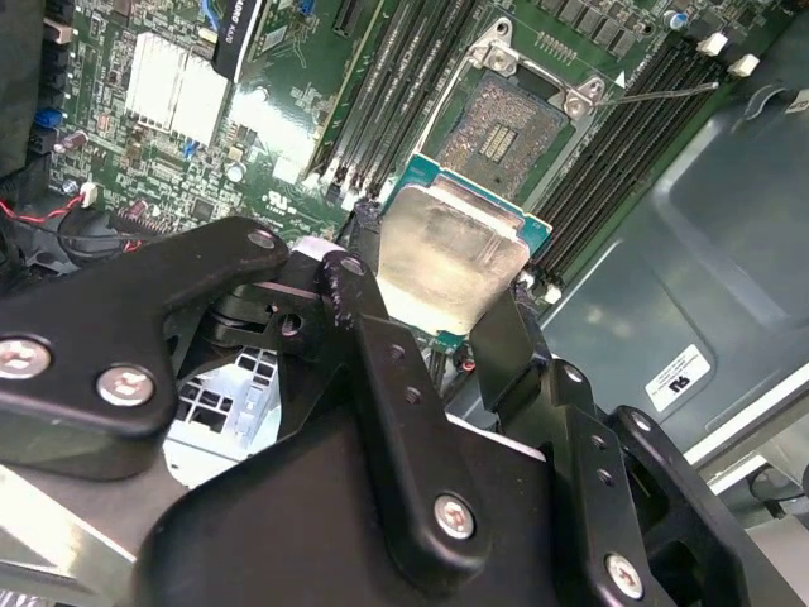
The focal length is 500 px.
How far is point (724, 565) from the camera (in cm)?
8.2
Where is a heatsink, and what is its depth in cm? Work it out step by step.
Location: (175, 94)
Endpoints: (132, 74), (222, 103)
Apparent span = sqrt((222 - 132)^2 + (103 - 74)^2) = 95 px
Actual span ≈ 4.4 cm
Distance = focal length * actual span / apparent span = 500 * 4.4 / 95 = 23.2 cm
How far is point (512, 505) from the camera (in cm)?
7.7
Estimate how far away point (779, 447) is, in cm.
34.0
